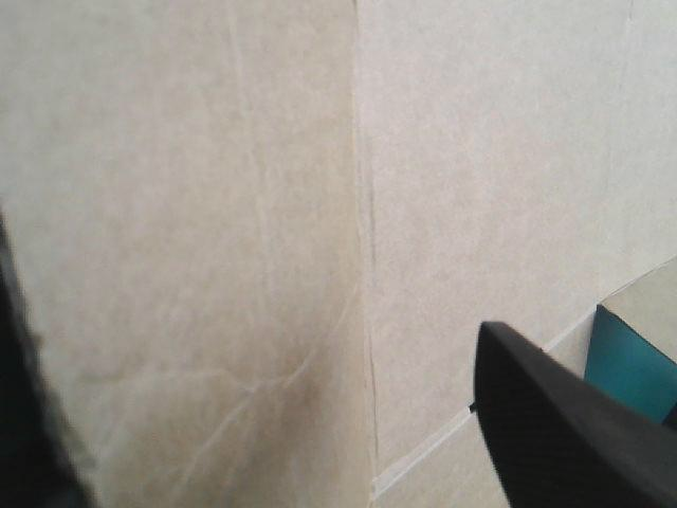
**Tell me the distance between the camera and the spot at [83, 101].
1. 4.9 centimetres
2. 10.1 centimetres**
2

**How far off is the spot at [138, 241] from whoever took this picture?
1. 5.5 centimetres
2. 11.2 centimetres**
2

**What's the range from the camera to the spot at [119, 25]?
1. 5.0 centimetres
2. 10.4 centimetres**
2

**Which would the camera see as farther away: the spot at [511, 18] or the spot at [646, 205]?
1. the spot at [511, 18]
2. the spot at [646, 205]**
2

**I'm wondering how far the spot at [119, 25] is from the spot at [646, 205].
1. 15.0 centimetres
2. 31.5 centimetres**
2

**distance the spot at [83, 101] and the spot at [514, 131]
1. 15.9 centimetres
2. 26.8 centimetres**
1

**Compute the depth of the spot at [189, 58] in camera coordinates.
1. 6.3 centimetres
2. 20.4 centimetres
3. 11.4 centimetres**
3

